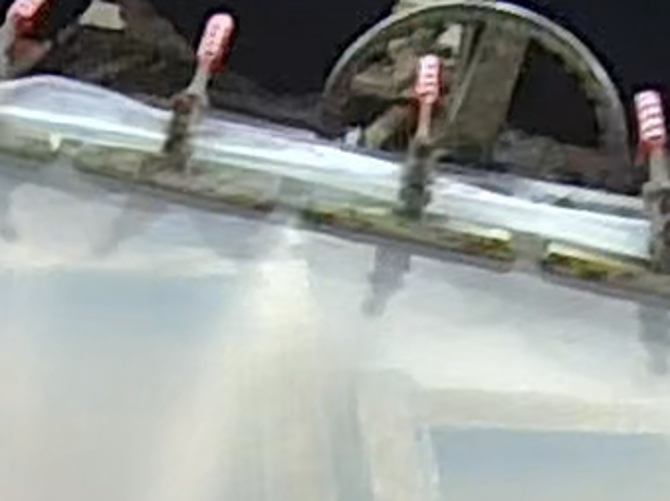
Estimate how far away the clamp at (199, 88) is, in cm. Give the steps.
Edges: (222, 11), (169, 162)
Real size ~ 12.3 cm
Size in the image = sqrt((222 - 169)**2 + (162 - 11)**2) = 160 px
Focal length ~ 1400 px
Depth = focal length * real size / size in the image = 1400 * 12.3 / 160 = 107.6 cm
